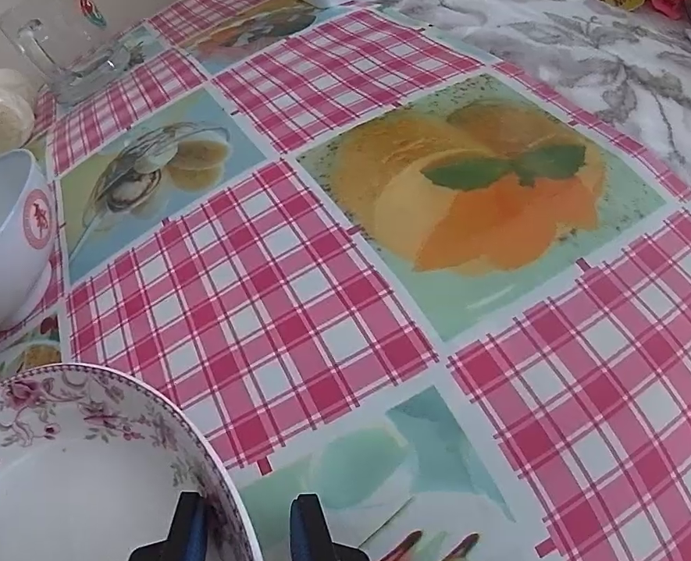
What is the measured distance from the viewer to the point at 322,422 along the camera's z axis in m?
0.136

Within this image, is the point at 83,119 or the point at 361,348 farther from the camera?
the point at 83,119

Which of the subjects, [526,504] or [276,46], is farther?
[276,46]

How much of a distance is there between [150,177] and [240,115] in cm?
6.0

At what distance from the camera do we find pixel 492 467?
117mm

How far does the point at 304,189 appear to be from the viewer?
0.200 meters

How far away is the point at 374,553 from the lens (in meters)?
0.109

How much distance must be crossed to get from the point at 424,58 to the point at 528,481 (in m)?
0.224

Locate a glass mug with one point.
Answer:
(62, 34)

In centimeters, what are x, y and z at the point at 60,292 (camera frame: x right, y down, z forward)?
(-13.8, 0.1, 20.6)

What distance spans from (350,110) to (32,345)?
0.192m

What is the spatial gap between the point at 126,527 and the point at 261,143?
0.184m

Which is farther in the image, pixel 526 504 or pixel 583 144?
pixel 583 144

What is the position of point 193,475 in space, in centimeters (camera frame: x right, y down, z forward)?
(-3.9, 5.1, 11.4)

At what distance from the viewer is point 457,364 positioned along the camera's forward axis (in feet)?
0.454

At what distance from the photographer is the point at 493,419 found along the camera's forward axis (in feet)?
0.413

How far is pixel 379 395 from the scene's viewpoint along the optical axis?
0.138m

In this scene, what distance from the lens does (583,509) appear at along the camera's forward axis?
4.12 inches
